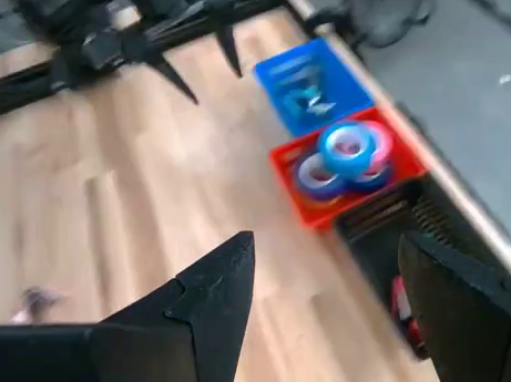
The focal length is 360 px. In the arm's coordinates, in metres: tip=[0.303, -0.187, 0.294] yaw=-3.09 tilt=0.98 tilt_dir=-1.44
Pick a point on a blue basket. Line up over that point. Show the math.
Blue basket: at (341, 89)
Spot straight below the gripper: (348, 374)
Error right in the picture ≈ 0.021 m
Error up in the picture ≈ 0.360 m
Picture right, in the arm's axes = (cos(yaw), sin(yaw)) = (cos(-3.09), sin(-3.09)) = (-0.999, -0.052)
Picture up, in the arm's axes = (-sin(yaw), cos(yaw)) = (0.052, -0.999)
Move = error right × picture right + error up × picture up = 0.021 × (-0.999, -0.052) + 0.360 × (0.052, -0.999) = (-0.002, -0.361) m
New position = tip + move = (0.303, -0.187) + (-0.002, -0.361) = (0.301, -0.548) m
Distance to move = √((-0.002)² + (-0.361)²) = 0.361 m
Lined up already (within 0.02 m)? 0.361 ≥ 0.02, so no
